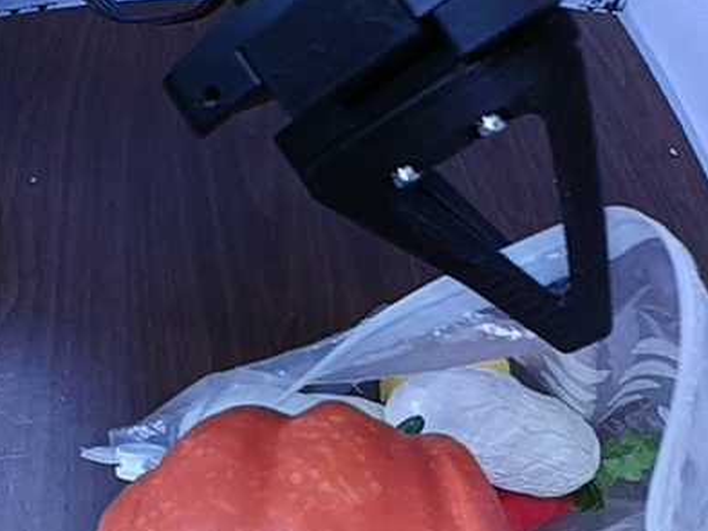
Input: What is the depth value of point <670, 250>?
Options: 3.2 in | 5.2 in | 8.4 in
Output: 5.2 in
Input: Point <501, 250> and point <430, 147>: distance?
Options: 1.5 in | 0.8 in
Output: 1.5 in
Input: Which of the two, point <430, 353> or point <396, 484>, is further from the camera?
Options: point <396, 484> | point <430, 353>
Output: point <430, 353>
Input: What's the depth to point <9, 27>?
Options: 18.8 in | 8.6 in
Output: 18.8 in
